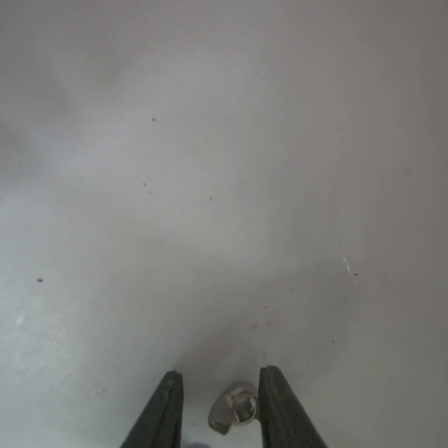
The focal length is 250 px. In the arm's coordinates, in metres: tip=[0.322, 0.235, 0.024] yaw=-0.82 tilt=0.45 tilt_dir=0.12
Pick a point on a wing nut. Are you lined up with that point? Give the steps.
Wing nut: at (232, 406)
Spot straight below the gripper: (202, 364)
Error right in the image ≈ 0.010 m
Error up in the image ≈ -0.015 m
Image right, in the arm's axes = (cos(yaw), sin(yaw)) = (cos(-0.82), sin(-0.82)) = (0.682, -0.731)
Image up, in the arm's axes = (-sin(yaw), cos(yaw)) = (0.731, 0.682)
Move = error right × image right + error up × image up = 0.010 × (0.682, -0.731) + (-0.015) × (0.731, 0.682) = (-0.004, -0.018) m
Goal = tip + move = (0.322, 0.235) + (-0.004, -0.018) = (0.318, 0.217) m
Distance to move = √((-0.004)² + (-0.018)²) = 0.018 m
Lined up (within 0.02 m)? 0.018 < 0.02, so yes
